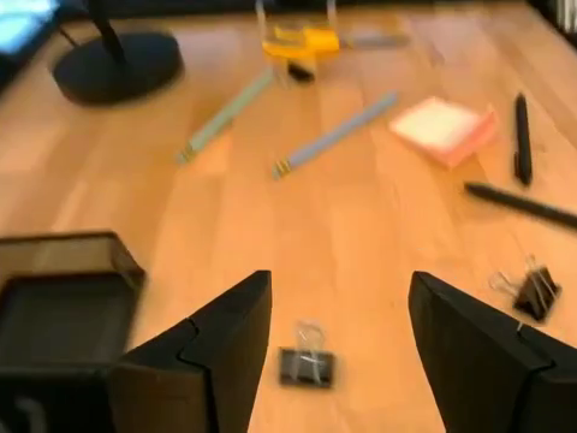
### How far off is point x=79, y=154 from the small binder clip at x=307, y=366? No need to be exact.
31 cm

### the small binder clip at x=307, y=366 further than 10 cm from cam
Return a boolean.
true

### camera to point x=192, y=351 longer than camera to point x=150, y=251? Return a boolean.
false

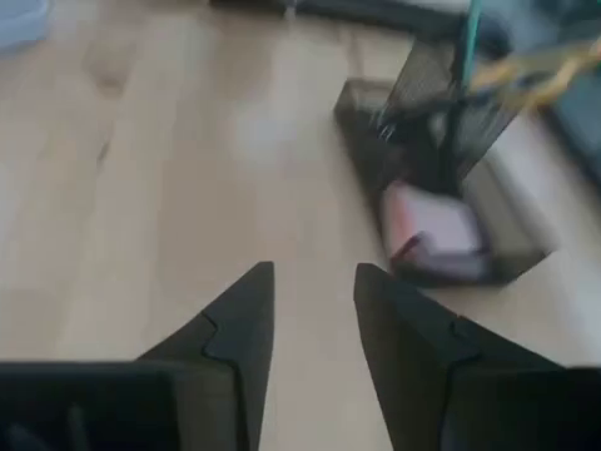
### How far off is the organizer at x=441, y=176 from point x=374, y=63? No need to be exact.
20 cm

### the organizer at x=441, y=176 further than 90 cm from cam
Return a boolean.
false

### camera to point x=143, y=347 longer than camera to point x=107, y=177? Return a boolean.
false

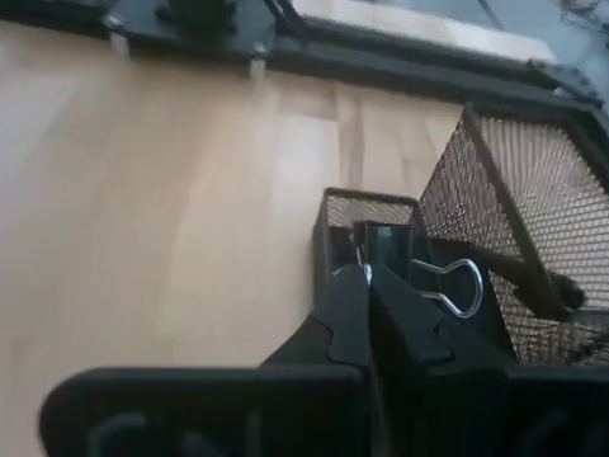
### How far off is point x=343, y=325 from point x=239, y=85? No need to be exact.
29 cm

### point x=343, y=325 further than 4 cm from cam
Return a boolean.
true

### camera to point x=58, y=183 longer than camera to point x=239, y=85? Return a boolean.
false

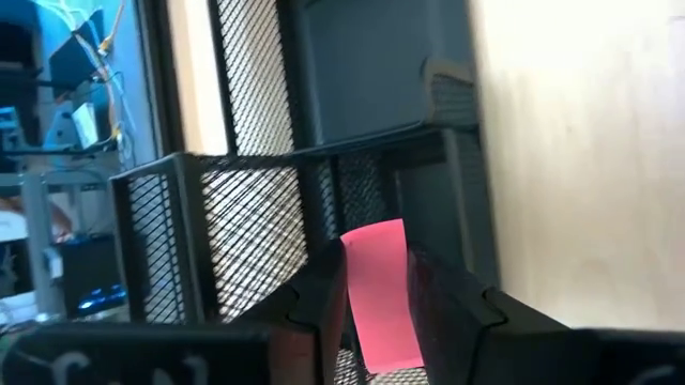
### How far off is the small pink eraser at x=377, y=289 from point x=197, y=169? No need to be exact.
7 cm

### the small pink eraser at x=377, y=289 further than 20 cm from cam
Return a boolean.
false

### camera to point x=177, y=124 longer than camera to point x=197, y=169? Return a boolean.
true

